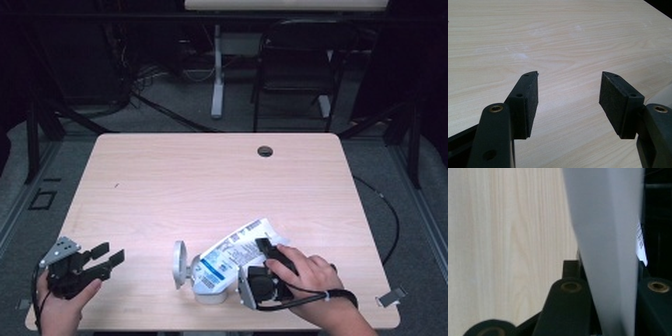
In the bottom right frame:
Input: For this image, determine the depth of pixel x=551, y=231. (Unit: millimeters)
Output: 350 millimeters
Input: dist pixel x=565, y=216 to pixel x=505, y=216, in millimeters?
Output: 126 millimeters
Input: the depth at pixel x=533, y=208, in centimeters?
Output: 31.2 centimeters
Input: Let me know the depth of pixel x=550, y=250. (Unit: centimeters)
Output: 35.2 centimeters
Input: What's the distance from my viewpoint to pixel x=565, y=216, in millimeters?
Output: 379 millimeters
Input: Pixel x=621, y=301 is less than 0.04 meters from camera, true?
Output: no
